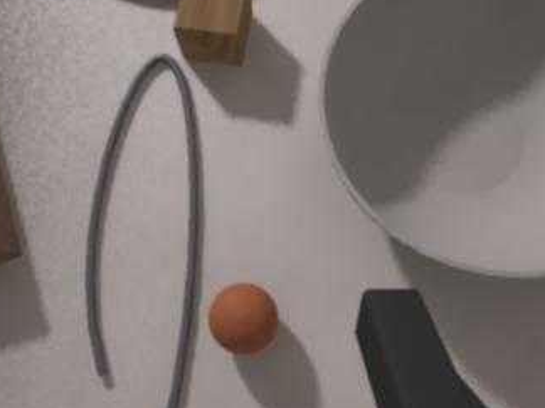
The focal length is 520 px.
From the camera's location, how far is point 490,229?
0.339 metres

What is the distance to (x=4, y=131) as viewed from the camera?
14.63 inches

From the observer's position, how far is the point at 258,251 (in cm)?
35.1

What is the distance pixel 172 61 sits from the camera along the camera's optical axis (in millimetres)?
375

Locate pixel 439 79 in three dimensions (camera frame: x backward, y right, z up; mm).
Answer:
(-371, 114, 86)

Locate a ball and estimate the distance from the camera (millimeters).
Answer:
[243,318], 300 millimeters

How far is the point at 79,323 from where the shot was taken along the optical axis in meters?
0.342

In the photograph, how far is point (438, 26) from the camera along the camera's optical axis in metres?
0.362

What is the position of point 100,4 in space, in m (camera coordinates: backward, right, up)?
(-0.393, -0.134, 0.156)

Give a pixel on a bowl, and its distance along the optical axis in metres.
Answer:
[497, 109], 0.367 metres

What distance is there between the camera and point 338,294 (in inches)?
13.58

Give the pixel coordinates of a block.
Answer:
[214,19]

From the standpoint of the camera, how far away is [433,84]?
371 millimetres
